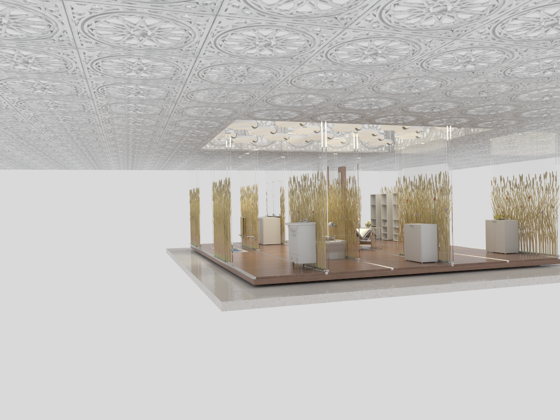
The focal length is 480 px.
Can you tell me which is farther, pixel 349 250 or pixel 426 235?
pixel 349 250

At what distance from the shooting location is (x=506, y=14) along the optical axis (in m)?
4.34

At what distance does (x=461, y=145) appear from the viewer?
13978 mm

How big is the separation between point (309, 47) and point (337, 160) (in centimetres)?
549

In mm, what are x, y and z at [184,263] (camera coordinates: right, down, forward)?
(-2242, 1258, 11329)

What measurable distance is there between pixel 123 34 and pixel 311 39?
184cm

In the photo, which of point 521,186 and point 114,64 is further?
point 521,186

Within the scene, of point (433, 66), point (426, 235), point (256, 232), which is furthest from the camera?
point (256, 232)

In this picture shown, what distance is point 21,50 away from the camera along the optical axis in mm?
5023

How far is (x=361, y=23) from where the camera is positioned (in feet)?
14.7

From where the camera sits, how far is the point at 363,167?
2149 centimetres

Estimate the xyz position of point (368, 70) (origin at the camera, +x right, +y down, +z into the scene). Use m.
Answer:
(1.10, -1.74, 6.04)

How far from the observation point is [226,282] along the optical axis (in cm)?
835

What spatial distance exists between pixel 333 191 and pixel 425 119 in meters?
2.48

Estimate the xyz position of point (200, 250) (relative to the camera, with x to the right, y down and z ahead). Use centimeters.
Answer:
(-215, 111, 1319)

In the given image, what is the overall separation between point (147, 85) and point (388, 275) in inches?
197

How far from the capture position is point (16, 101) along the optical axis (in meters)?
7.34

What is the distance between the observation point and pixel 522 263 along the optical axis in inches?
367

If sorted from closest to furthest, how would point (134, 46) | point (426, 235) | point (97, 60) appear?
point (134, 46)
point (97, 60)
point (426, 235)

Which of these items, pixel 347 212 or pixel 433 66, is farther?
pixel 347 212

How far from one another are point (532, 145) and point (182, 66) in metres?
7.82

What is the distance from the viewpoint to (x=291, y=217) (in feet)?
31.7

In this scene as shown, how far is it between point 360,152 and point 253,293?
30.2 feet
